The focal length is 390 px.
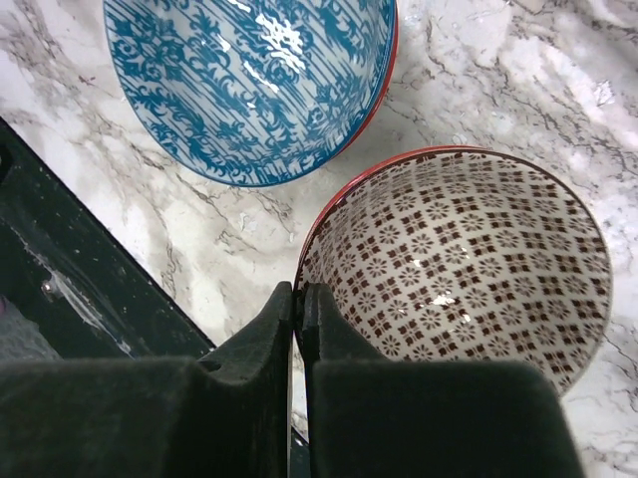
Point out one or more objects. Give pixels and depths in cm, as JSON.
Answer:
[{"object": "blue bowl", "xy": [249, 80], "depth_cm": 19.3}, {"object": "red-patterned bowl", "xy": [460, 260], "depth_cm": 18.5}]

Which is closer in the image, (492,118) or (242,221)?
(492,118)

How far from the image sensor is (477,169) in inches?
5.73

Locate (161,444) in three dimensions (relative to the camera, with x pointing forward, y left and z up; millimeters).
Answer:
(30, 12, -16)

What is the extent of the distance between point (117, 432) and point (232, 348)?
2.18 inches

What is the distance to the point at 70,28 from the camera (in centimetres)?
26.5

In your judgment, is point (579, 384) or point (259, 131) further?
point (579, 384)

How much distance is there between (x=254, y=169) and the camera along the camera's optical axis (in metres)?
0.17

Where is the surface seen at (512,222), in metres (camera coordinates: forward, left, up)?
(0.168, -0.083, 0.008)

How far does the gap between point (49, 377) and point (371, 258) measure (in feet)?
0.52

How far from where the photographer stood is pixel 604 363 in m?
0.21

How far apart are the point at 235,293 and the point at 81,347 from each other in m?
0.16

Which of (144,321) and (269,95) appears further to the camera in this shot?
(144,321)

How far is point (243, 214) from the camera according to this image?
25.8 centimetres

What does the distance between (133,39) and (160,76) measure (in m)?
0.02

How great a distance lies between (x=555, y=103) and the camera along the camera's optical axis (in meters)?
0.19

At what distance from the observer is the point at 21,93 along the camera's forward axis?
0.949 ft

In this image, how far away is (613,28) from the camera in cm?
18.1
